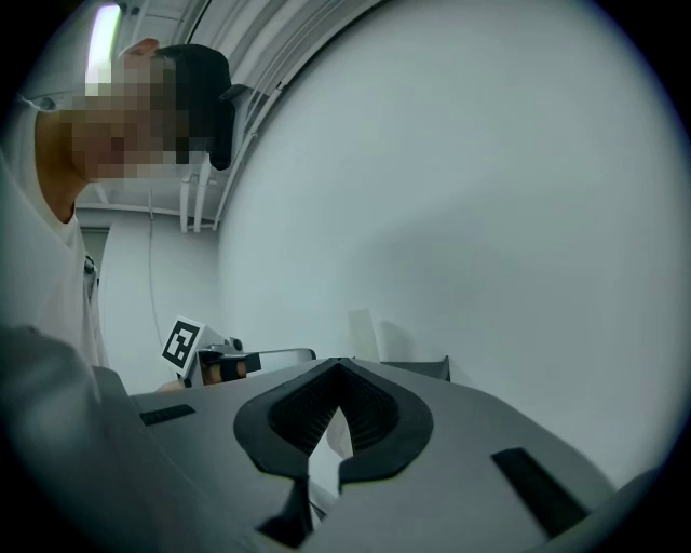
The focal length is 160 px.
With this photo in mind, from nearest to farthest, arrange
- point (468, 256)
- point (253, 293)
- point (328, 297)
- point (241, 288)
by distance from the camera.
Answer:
point (468, 256)
point (328, 297)
point (253, 293)
point (241, 288)

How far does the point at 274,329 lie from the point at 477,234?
61.2cm

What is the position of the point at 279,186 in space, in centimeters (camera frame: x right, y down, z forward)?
(-25.6, -35.3, 57.1)

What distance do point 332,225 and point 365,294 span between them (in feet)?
0.570

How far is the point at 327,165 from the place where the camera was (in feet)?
1.240

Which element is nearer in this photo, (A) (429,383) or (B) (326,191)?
(A) (429,383)

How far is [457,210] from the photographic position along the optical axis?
0.191 metres

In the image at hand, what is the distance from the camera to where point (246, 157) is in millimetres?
1068

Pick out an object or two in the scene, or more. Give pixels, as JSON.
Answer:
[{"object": "tube", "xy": [363, 335]}]

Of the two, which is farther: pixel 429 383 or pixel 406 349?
pixel 406 349

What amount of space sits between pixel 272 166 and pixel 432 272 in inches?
31.78

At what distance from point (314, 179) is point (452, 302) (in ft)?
1.435

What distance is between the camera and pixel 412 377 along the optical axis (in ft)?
0.246

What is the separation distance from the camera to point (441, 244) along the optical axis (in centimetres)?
20.8

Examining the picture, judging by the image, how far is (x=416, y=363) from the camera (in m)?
0.224

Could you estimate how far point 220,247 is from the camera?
5.220 feet

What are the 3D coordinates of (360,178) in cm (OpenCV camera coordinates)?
(3.3, -20.0, 30.6)

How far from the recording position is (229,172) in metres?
1.296
